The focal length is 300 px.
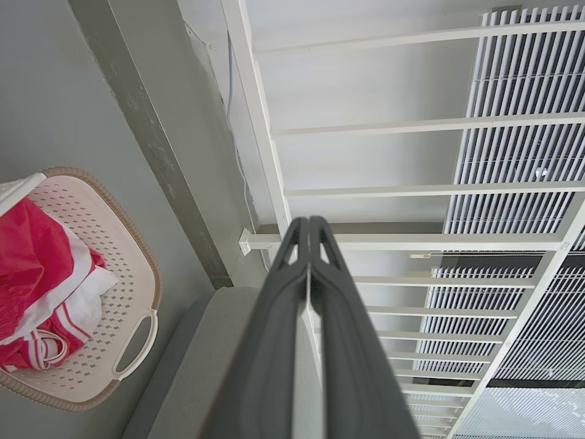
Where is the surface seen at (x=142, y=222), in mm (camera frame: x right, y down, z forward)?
(-336, 6, 669)

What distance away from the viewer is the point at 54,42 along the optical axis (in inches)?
18.36

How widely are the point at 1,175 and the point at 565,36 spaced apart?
3.330ft

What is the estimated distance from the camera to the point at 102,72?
0.56m

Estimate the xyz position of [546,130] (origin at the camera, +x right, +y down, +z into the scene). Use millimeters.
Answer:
(602, -210, 670)

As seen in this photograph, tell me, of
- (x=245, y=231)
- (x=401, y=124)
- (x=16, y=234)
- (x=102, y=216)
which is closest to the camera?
(x=16, y=234)

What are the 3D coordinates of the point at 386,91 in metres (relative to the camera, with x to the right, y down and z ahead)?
(0.284, -0.386, 0.879)

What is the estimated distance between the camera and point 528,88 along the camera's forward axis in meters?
0.62

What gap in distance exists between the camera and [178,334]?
72.2 cm

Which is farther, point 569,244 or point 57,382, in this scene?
point 569,244

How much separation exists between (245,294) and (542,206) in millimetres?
873

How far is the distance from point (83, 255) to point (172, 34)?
1.739 feet

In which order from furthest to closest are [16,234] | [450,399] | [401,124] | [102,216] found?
1. [450,399]
2. [401,124]
3. [102,216]
4. [16,234]

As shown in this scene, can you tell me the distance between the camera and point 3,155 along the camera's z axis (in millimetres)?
401

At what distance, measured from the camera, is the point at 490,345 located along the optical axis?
1174 millimetres

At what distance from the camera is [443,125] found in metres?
0.66

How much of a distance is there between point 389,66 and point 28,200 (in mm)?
871

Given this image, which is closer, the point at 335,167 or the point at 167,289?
the point at 167,289

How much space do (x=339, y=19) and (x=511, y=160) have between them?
1.885ft

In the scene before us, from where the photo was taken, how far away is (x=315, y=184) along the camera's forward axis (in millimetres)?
1148

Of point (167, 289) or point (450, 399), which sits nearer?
point (167, 289)

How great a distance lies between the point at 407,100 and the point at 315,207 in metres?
0.51

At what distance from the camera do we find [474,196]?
846 mm
